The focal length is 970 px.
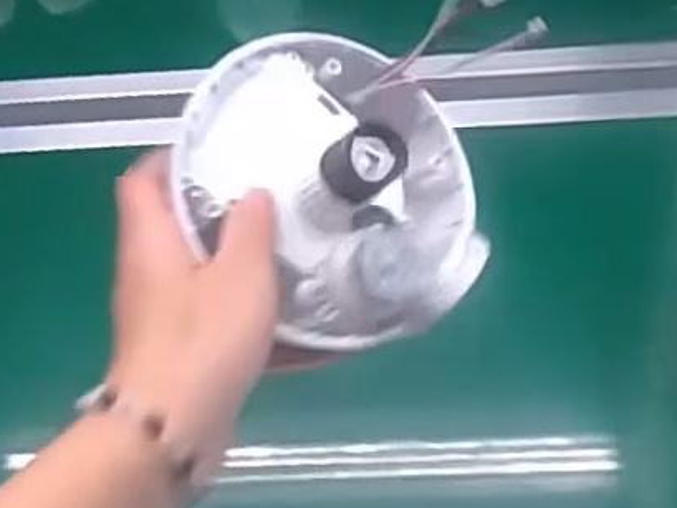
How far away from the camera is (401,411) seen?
3.796 feet

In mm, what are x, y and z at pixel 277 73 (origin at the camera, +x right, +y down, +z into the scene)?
(-24, -70, 371)

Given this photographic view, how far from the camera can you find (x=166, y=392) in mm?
285

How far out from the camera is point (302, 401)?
120.0cm

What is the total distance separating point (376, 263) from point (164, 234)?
7.3 cm

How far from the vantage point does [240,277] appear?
315mm

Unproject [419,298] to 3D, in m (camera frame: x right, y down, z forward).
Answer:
(0.029, 0.016, 0.353)

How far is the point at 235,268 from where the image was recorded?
31.7 cm

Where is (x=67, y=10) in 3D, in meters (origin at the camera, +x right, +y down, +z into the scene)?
(-0.421, -0.377, 1.482)

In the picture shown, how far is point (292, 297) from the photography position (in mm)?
355

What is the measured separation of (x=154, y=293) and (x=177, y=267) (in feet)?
0.038

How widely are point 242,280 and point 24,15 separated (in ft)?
4.073

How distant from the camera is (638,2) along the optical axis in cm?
119.4

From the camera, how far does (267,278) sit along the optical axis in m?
0.318

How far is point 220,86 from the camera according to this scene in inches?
14.10
